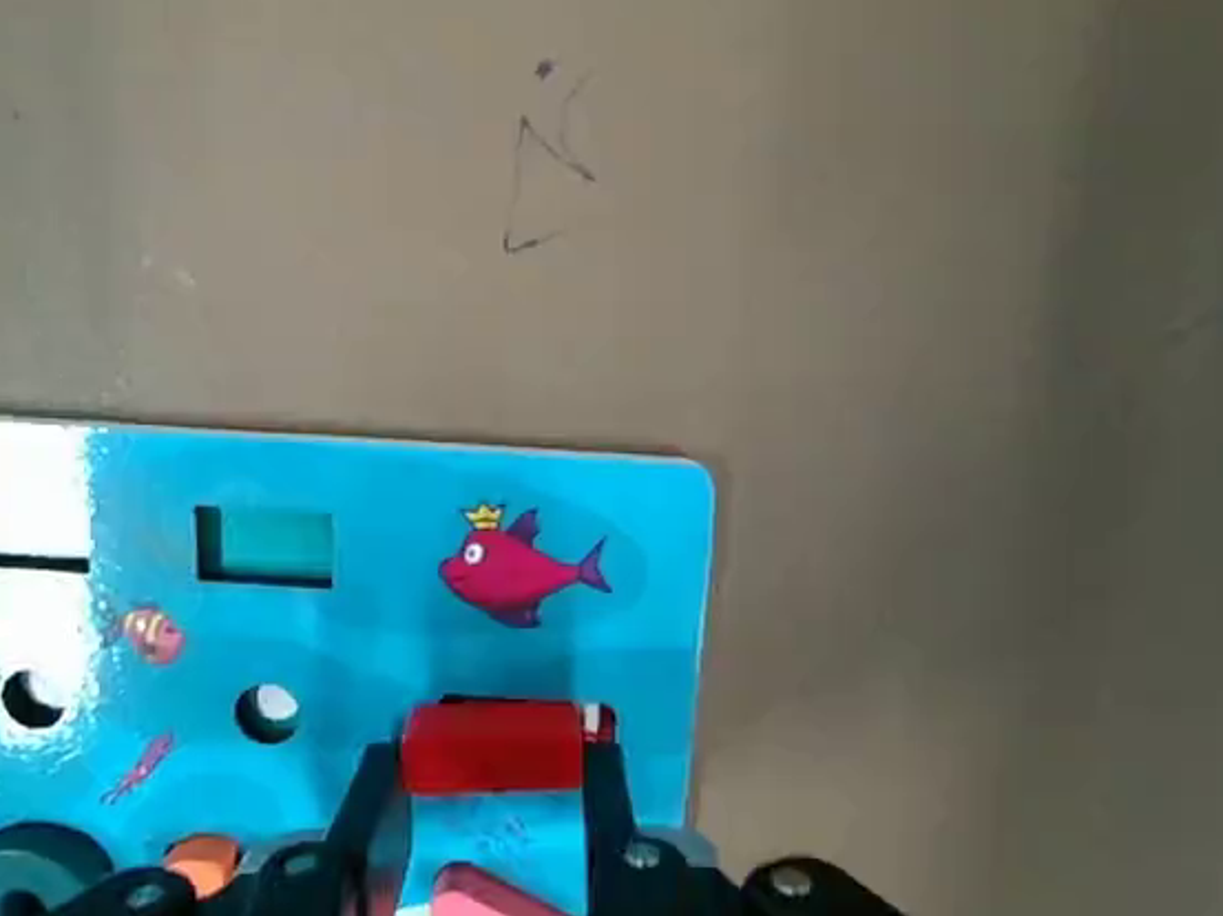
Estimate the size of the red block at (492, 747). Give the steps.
True size ≈ 3.1 cm
Edge pixels: (403, 747), (582, 747)
Apparent size = 582 − 403 = 179 px
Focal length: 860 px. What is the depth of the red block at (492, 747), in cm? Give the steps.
Depth = focal length × true size / apparent size = 860 × 3.1 / 179 = 14.9 cm
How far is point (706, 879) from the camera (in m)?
0.108
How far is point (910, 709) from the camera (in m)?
0.165
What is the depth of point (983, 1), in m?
0.140
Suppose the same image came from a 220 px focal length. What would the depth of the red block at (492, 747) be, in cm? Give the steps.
Depth = focal length × true size / apparent size = 220 × 3.1 / 179 = 3.8 cm
